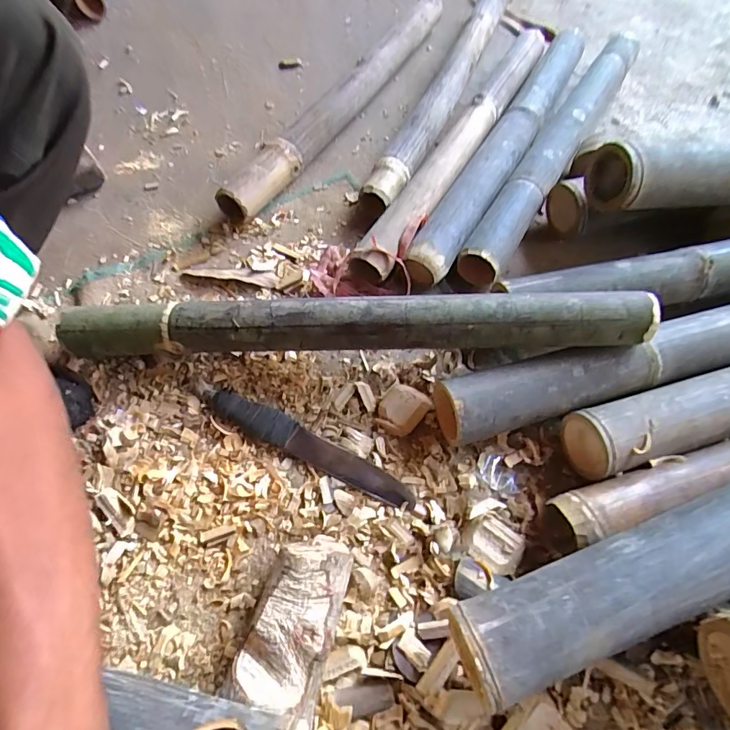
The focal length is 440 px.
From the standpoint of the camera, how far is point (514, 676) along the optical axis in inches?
12.78

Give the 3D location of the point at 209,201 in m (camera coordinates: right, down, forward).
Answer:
(-0.239, -0.252, 0.680)

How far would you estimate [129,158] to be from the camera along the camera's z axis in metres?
0.717

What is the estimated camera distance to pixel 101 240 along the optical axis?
2.091 feet

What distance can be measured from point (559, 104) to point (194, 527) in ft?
2.879

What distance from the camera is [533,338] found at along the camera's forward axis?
47.9 centimetres

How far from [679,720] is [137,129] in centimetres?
104.1

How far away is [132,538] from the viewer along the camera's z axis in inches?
17.96

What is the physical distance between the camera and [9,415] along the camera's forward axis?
22.2cm

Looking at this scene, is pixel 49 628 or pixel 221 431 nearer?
pixel 49 628

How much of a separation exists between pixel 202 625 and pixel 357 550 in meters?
0.166

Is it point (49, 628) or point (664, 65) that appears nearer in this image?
point (49, 628)

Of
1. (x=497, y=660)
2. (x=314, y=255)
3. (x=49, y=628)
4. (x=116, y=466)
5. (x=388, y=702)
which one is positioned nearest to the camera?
(x=49, y=628)

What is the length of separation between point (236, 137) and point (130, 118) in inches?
7.43

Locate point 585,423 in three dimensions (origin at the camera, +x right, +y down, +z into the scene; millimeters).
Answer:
(235, 62, 471)

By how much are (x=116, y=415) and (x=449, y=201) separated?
509 mm

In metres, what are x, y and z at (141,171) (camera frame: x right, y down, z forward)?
(-0.356, -0.308, 0.703)

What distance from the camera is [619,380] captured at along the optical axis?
1.619 feet

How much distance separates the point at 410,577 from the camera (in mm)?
456

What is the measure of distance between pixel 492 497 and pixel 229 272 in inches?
17.39

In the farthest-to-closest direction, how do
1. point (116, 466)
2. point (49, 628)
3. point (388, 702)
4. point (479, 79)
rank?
point (479, 79), point (116, 466), point (388, 702), point (49, 628)

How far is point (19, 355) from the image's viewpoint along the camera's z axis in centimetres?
23.9

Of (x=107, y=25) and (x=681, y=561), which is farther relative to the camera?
(x=107, y=25)
